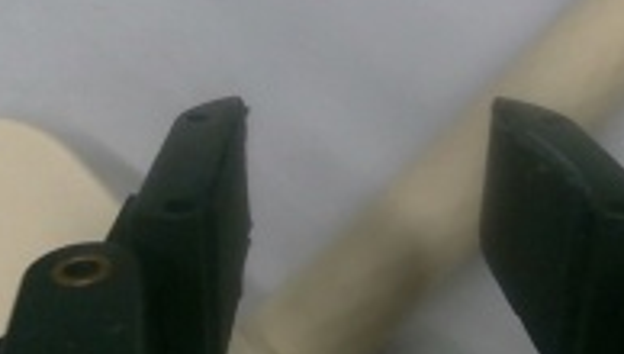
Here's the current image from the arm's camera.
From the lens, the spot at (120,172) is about 6.1in away.
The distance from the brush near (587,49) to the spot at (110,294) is 5.1in.
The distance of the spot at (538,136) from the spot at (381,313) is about 2.4in.
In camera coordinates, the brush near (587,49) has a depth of 6.2in.
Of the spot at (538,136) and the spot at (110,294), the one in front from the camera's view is the spot at (110,294).
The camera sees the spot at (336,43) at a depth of 6.6in.
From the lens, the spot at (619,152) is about 6.2in away.
